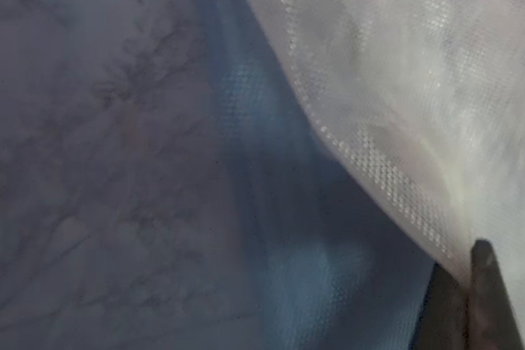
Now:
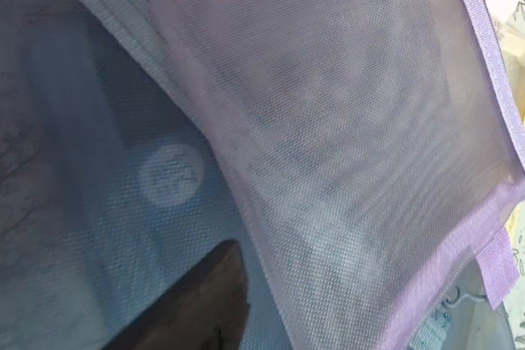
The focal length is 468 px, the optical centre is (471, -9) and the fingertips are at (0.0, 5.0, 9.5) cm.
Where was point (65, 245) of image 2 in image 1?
[215, 187]
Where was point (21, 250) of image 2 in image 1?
[164, 186]
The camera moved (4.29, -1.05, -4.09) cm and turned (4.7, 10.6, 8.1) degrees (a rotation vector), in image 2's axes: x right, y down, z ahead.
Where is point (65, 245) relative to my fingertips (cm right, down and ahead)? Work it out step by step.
In image 1: (215, 187)
Lens distortion: small, but non-square pixels can throw off triangulation
Estimated depth ≈ 11.2 cm
Right of the camera ≈ -9.7 cm
Down from the camera ≈ 5.7 cm
Offset = (right, down, depth) - fingertips = (-9.7, 5.7, 11.2) - (0.0, 5.0, 9.5) = (-9.7, 0.7, 1.7) cm
Would the fingertips close on that exact spot? no
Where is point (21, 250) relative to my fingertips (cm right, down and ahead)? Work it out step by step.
In image 1: (164, 186)
Lens distortion: small
Without the rotation = (164, 186) rotated by (-4.7, -10.6, -8.1) degrees = (44, 326)
Shift in y = 326 - 250 = 76 px
Pixels from centre = 326 - (-9) = 335 px
Depth = (focal length · move down - pixels from centre · move ahead) / shift = (468 · (-1.05) - 335 · (-4.09)) / 76 = (-491.4 - (-1370.15)) / 76 = 878.75 / 76 = 11.6 cm
Right of the camera ≈ -11.2 cm
Down from the camera ≈ 6.0 cm
Offset = (right, down, depth) - fingertips = (-11.2, 6.0, 11.6) - (0.0, 5.0, 9.5) = (-11.2, 1.0, 2.1) cm
Would the fingertips close on that exact spot? no
